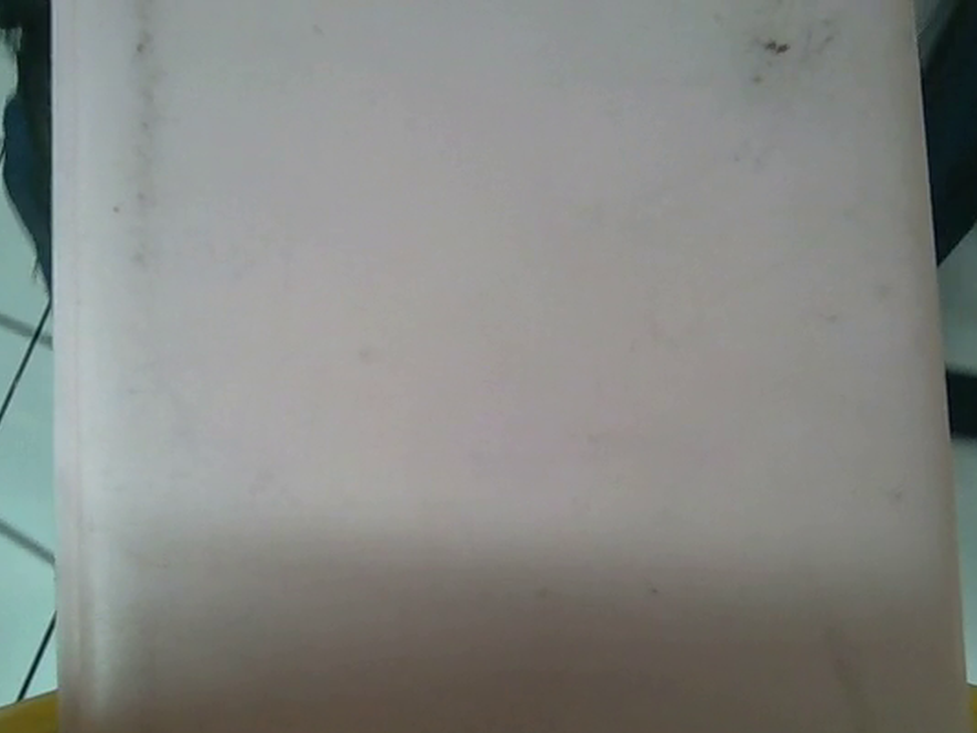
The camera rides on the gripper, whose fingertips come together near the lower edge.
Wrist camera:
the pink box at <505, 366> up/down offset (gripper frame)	0.048 m up
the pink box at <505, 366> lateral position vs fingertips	0.002 m left
